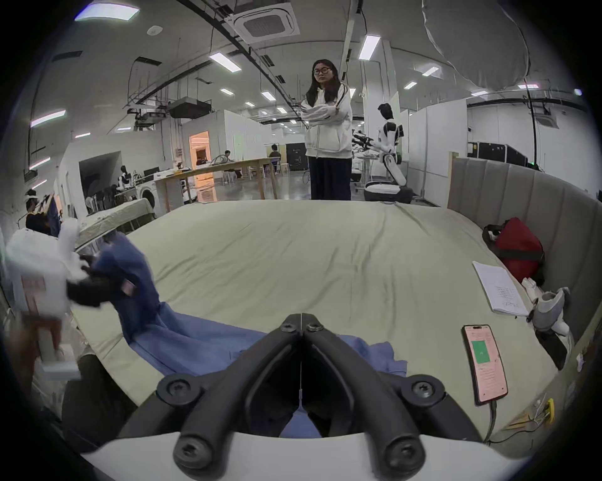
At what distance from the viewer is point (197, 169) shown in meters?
1.850

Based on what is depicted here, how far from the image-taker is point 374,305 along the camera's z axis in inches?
12.39

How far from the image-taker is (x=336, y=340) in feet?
0.254

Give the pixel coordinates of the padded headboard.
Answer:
(520, 195)

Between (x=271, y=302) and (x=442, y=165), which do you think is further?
(x=442, y=165)

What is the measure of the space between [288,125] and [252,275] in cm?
767.5

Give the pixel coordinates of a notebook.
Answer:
[498,293]

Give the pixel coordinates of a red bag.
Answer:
(518, 247)

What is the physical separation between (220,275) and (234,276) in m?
0.043

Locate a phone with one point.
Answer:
[484, 361]

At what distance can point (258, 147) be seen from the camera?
6.703m

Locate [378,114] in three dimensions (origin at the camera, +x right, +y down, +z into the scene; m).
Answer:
(2.327, -3.833, 4.161)

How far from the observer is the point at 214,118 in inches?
211.85

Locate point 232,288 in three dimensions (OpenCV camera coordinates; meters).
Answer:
(-0.156, 0.108, 0.375)

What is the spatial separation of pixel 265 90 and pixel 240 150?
2.667 metres

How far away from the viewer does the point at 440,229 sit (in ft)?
2.010

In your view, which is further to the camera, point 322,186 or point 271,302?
point 322,186

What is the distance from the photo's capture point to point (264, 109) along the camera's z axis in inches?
243.87

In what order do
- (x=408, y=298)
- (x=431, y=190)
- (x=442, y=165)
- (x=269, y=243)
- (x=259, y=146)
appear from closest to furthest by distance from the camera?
(x=408, y=298) < (x=269, y=243) < (x=442, y=165) < (x=431, y=190) < (x=259, y=146)

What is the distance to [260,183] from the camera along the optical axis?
1948mm

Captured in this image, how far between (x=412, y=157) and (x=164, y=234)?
13.624ft
